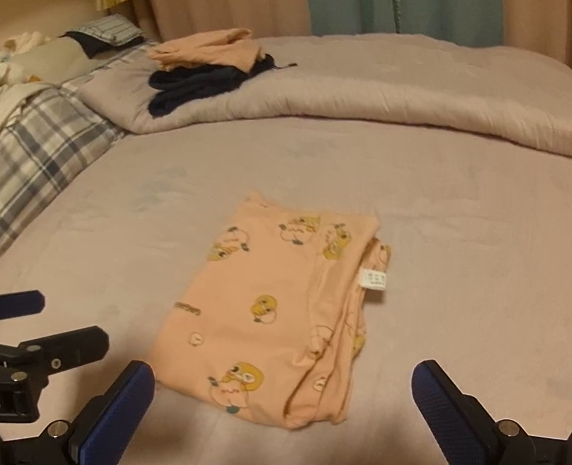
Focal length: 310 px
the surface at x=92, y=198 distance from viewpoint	55.1 centimetres
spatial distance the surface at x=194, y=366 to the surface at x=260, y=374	6.1 centimetres
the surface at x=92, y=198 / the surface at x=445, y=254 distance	63.4 centimetres
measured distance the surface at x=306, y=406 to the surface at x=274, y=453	4.6 centimetres
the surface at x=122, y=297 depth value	33.5 centimetres
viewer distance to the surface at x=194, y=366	23.3 centimetres
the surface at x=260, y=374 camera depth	21.5 centimetres
